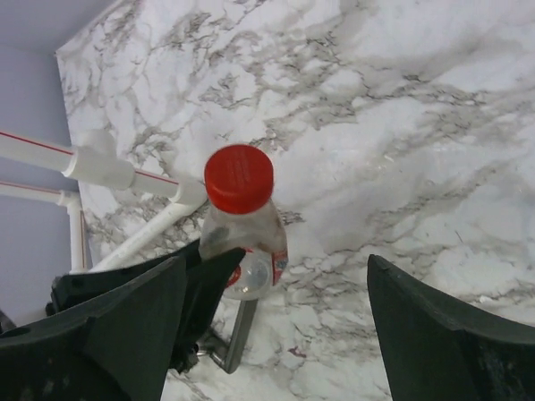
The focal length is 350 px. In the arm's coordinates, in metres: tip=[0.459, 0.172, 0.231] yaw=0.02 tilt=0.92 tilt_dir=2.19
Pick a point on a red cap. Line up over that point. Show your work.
Red cap: pixel (239, 174)
Going straight down, the gripper lands at: (424, 208)
Gap right in the picture ≈ -0.048 m
Gap up in the picture ≈ 0.036 m
Picture right, in the arm's axes = (cos(yaw), sin(yaw)) = (cos(0.02), sin(0.02)) = (1.000, 0.020)
Picture up, in the arm's axes = (-sin(yaw), cos(yaw)) = (-0.020, 1.000)
Move = gap right · picture right + gap up · picture up = -0.048 · (1.000, 0.020) + 0.036 · (-0.020, 1.000) = (-0.049, 0.035) m
New position = tip + move = (0.459, 0.172) + (-0.049, 0.035) = (0.410, 0.207) m
Distance to move = √((-0.049)² + 0.035²) = 0.060 m
Lined up before the move (within 0.02 m)? 0.060 ≥ 0.02, so no
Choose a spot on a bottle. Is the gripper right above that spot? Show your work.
Bottle: pixel (242, 219)
Going straight down, the gripper lands at: (424, 208)
Gap right in the picture ≈ -0.058 m
Gap up in the picture ≈ 0.009 m (measured parallel to the ground, though from here the point appears below the landing spot)
Picture right, in the arm's axes = (cos(yaw), sin(yaw)) = (cos(0.02), sin(0.02)) = (1.000, 0.020)
Picture up, in the arm's axes = (-sin(yaw), cos(yaw)) = (-0.020, 1.000)
Move = gap right · picture right + gap up · picture up = -0.058 · (1.000, 0.020) + 0.009 · (-0.020, 1.000) = (-0.058, 0.008) m
New position = tip + move = (0.459, 0.172) + (-0.058, 0.008) = (0.401, 0.180) m
Distance to move = √((-0.058)² + 0.008²) = 0.059 m
Lined up (within 0.02 m)? 0.059 ≥ 0.02, so no
